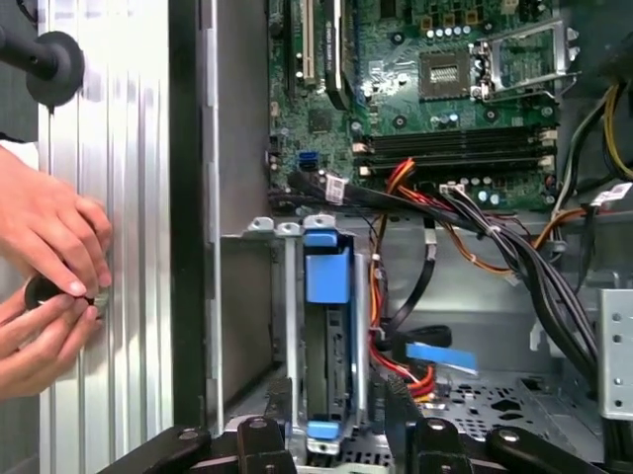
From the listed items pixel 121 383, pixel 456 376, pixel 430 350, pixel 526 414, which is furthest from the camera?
pixel 121 383

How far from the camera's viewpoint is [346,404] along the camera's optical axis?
0.220 metres

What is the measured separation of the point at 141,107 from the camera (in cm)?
42.2

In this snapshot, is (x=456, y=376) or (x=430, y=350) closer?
(x=430, y=350)

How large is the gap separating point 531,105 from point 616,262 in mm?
150

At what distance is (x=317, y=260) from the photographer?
0.709 feet

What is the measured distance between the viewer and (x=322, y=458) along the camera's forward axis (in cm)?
21.1

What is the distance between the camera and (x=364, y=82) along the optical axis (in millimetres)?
350

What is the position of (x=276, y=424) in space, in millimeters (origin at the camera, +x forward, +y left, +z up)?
(109, 11, -51)

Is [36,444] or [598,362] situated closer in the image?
[598,362]

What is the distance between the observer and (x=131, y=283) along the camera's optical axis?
42.3 cm

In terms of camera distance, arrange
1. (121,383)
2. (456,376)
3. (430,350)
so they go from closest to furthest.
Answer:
(430,350) < (456,376) < (121,383)

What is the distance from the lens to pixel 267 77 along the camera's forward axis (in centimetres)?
37.1

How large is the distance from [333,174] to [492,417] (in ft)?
0.753

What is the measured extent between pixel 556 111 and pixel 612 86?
0.039 metres

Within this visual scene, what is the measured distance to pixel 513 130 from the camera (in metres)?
0.318

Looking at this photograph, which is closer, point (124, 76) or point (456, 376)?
point (456, 376)

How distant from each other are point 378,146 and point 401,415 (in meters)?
0.260

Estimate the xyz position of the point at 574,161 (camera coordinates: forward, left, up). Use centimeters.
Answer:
(31.0, -20.7, 6.4)

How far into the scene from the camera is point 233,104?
28.9cm

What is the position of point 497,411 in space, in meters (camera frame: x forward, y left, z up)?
(0.285, -0.134, -0.125)

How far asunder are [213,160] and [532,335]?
0.249 m

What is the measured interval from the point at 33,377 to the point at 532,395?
0.445 metres
